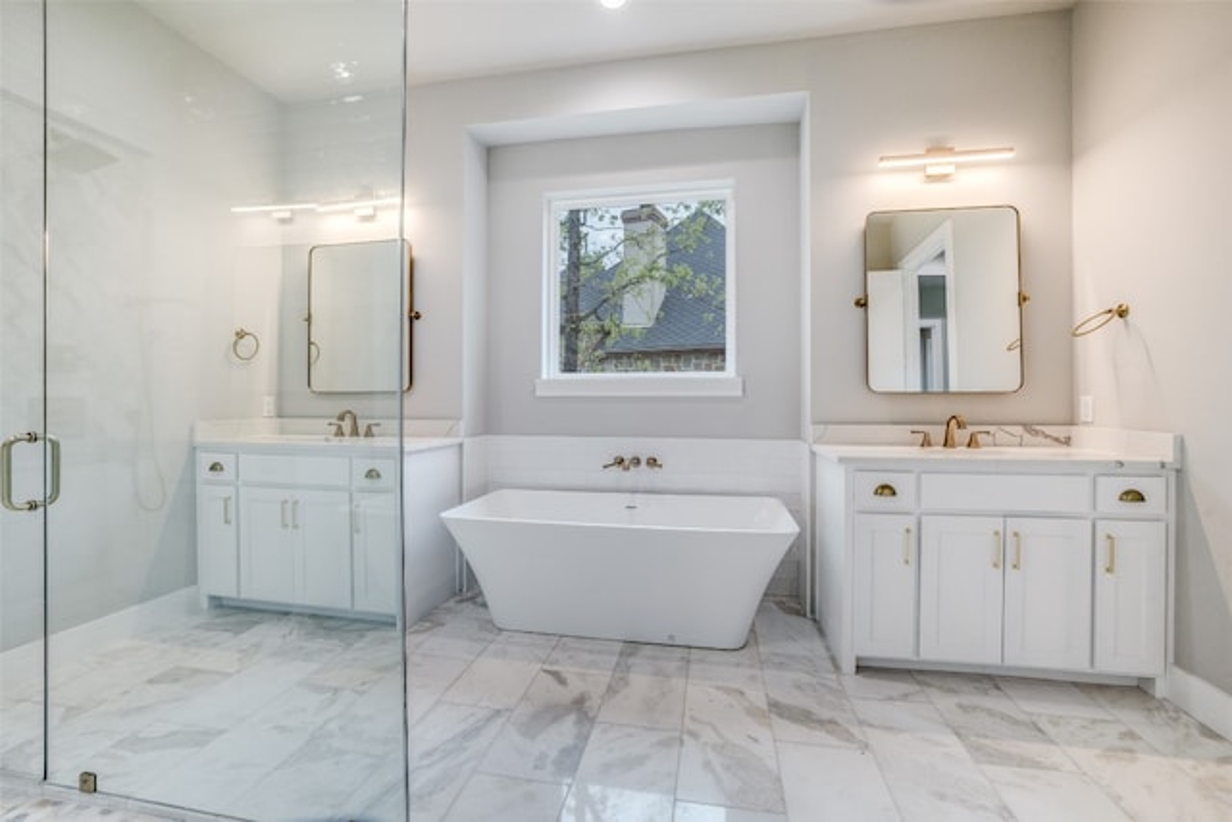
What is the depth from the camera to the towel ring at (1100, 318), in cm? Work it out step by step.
Edges: (1071, 332), (1129, 307)
True size across the line of sight ≈ 27.9 cm
Apparent size = √((1129 - 1071)² + (332 - 307)²) = 63 px
Focal length ≈ 560 px
Depth = focal length · true size / apparent size = 560 · 27.9 / 63 = 248.0 cm
